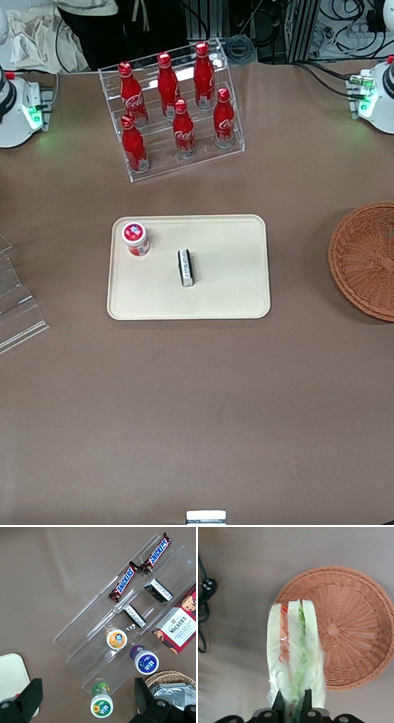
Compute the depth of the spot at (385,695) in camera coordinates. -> Looks like 49.9 centimetres.
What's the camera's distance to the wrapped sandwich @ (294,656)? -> Maybe 16.6 centimetres.
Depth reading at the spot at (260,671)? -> Somewhere near 59.4 centimetres.
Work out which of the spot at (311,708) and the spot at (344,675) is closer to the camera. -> Looks like the spot at (311,708).
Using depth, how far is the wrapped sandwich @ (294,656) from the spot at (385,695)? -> My estimate is 44.3 centimetres.
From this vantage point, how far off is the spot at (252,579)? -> That's 51.9 centimetres.
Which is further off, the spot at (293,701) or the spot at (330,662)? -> The spot at (330,662) is further.
